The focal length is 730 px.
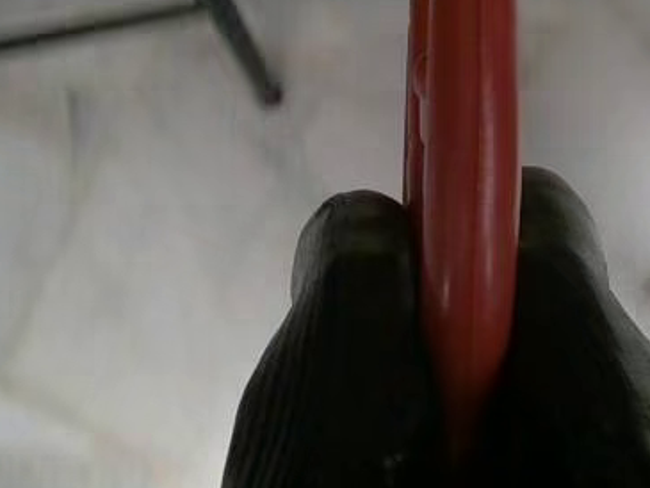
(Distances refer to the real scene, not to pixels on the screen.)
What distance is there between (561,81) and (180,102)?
342 mm

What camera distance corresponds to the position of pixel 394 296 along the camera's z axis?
2.60 inches

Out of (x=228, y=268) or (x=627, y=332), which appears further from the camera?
(x=228, y=268)

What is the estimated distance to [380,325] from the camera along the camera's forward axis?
0.207 feet

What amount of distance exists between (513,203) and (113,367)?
26.80 inches

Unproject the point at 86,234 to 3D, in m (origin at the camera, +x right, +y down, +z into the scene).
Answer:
(-0.218, -0.010, 0.689)

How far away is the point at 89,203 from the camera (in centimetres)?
68.5

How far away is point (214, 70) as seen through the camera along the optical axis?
0.653 metres

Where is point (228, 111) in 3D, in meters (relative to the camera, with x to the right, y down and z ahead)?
(-0.086, -0.120, 0.656)

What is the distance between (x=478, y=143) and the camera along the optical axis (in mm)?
61

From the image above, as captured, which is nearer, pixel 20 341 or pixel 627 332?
pixel 627 332

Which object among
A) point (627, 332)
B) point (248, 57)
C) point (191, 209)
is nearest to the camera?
point (627, 332)

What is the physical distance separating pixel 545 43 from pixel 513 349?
0.603 metres

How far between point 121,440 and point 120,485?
4.2 cm

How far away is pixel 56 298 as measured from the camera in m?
0.700

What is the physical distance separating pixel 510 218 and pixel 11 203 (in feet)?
2.306

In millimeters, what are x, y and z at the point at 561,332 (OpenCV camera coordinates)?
(20, 7, 60)

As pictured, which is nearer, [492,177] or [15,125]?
[492,177]

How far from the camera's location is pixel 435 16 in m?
0.063

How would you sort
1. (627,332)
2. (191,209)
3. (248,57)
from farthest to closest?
(191,209)
(248,57)
(627,332)

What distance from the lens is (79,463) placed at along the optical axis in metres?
0.715

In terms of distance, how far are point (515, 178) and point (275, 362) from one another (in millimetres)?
27

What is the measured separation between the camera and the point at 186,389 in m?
0.693
